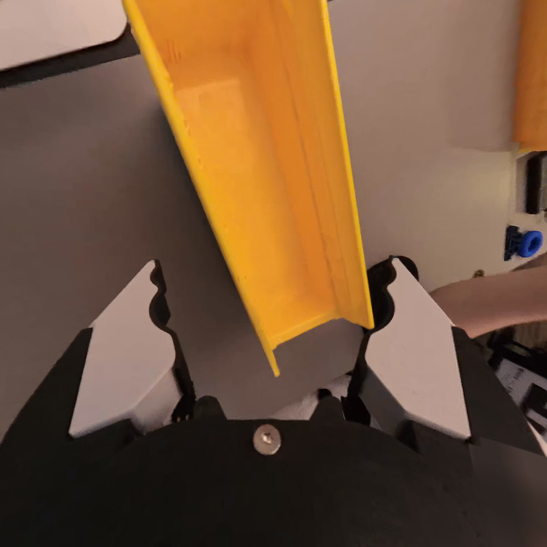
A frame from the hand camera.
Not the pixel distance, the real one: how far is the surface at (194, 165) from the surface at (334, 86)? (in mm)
101
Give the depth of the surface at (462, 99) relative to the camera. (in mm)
387
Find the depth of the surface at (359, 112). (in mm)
341
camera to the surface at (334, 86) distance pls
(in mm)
151
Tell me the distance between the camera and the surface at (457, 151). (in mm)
415
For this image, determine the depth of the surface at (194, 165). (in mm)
149
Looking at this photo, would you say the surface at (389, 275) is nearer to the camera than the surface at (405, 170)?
Yes
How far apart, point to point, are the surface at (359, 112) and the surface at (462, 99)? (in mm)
197
